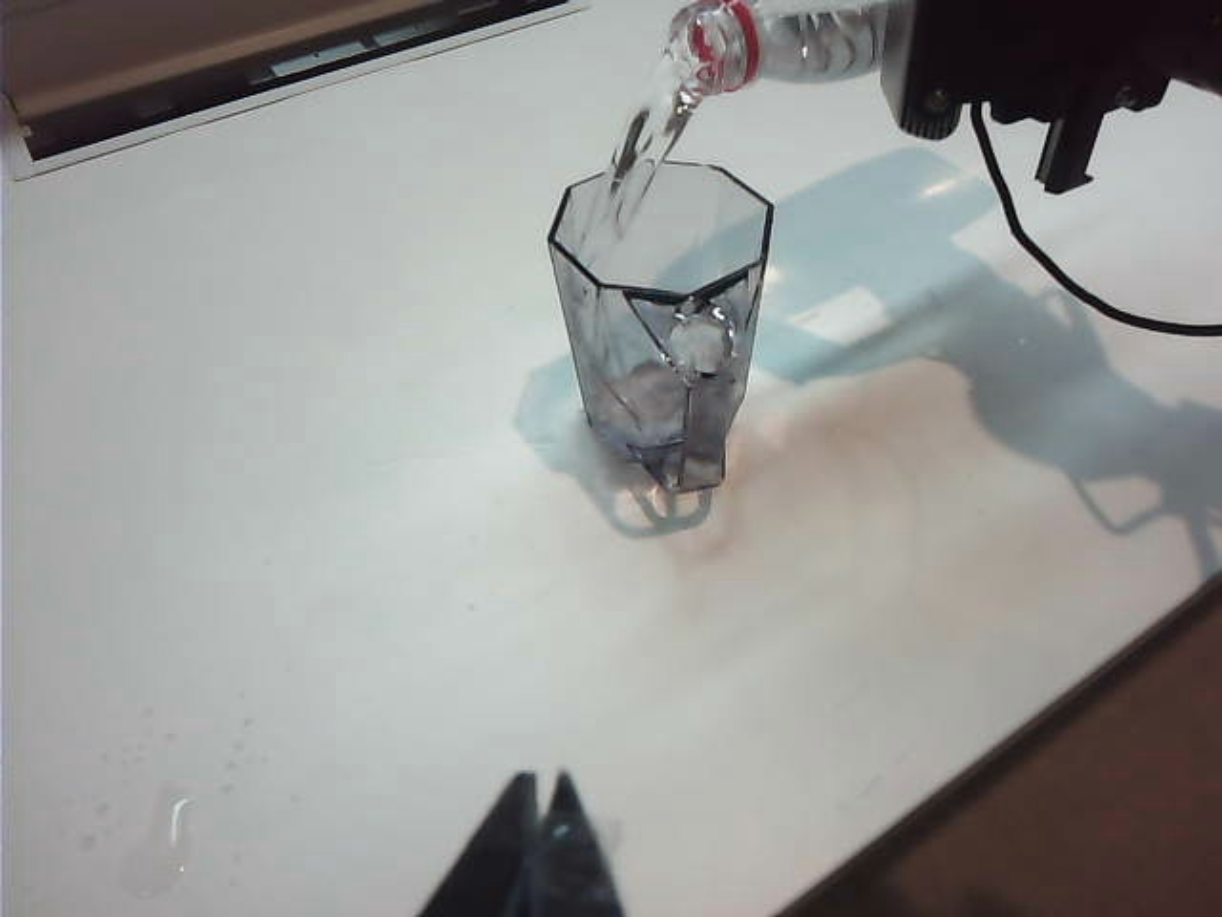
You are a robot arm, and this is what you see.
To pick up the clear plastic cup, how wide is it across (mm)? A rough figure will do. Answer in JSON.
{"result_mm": 70}
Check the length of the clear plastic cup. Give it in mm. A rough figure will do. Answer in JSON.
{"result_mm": 116}
